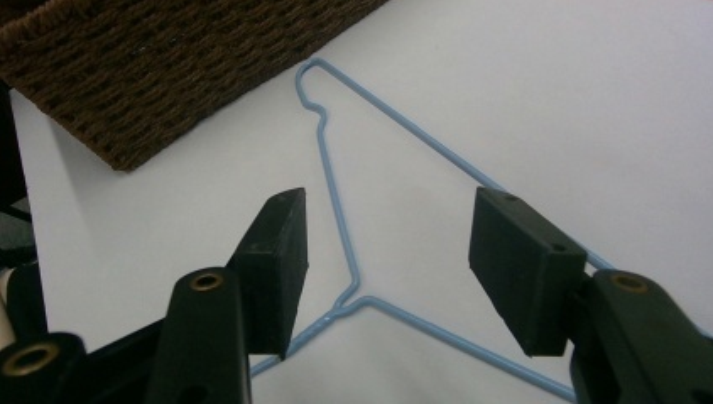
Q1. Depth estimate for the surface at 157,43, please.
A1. 26.2 cm

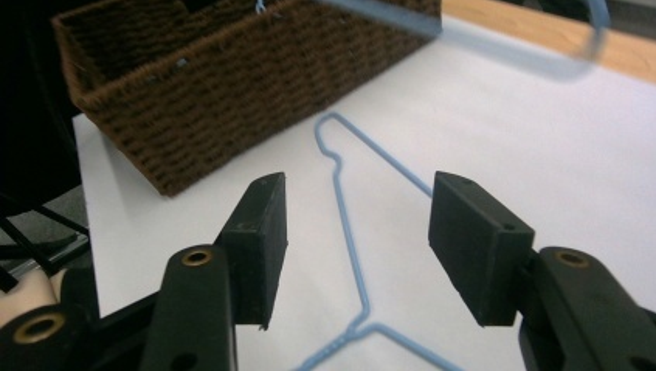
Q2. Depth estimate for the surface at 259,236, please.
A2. 7.3 cm

